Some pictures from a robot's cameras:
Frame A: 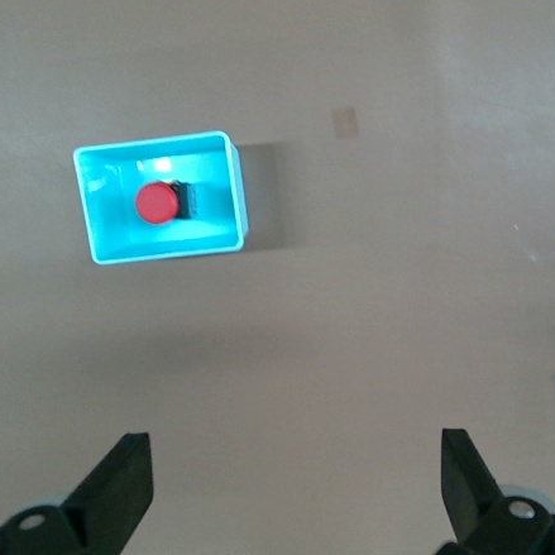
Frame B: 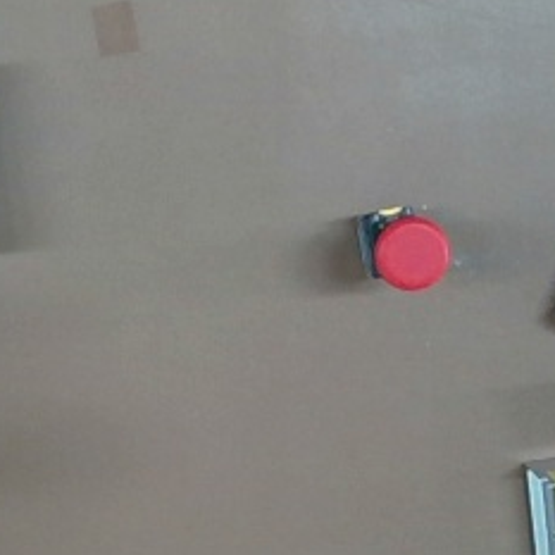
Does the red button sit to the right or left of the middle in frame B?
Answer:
right
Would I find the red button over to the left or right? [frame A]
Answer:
left
